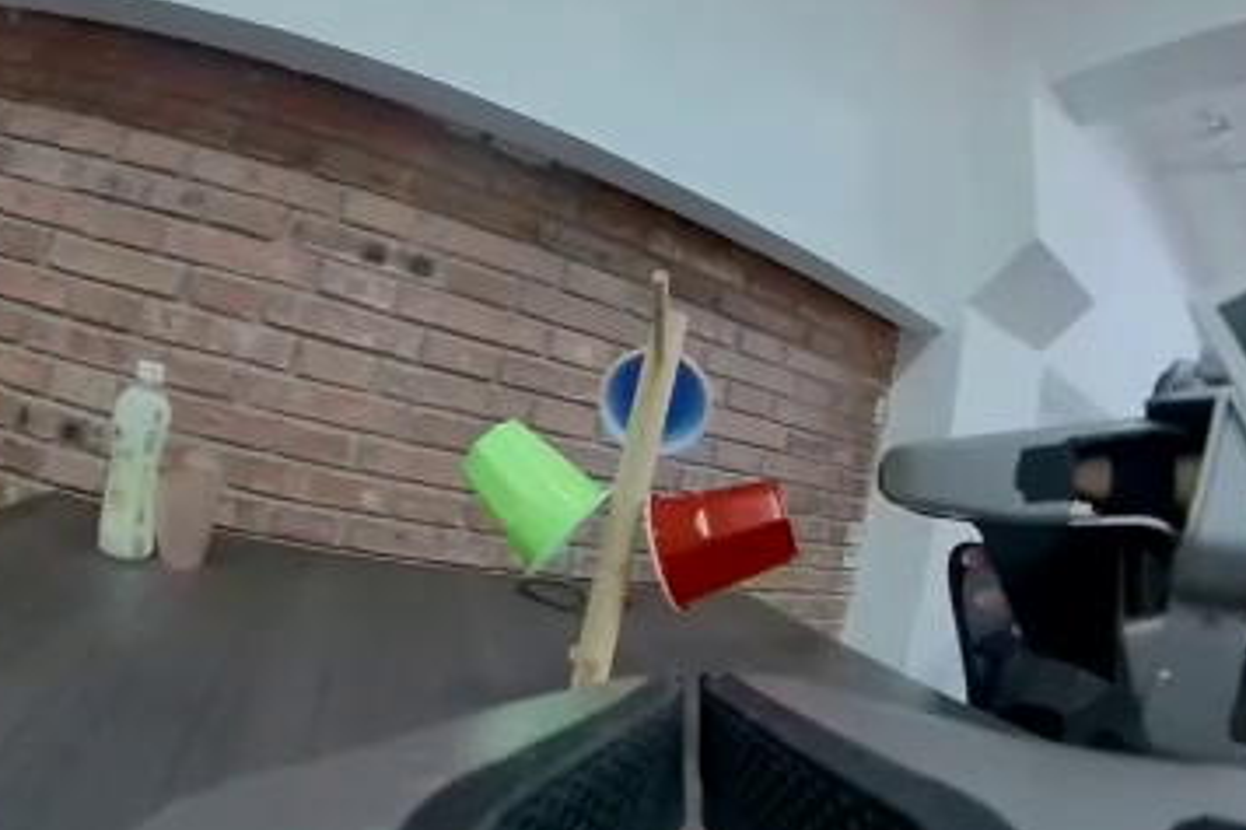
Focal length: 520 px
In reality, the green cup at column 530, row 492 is 5.3 cm wide.
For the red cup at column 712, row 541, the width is 5.6 cm.
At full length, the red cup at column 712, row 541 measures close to 8.0 cm.
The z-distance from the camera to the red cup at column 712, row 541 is 28.9 cm.
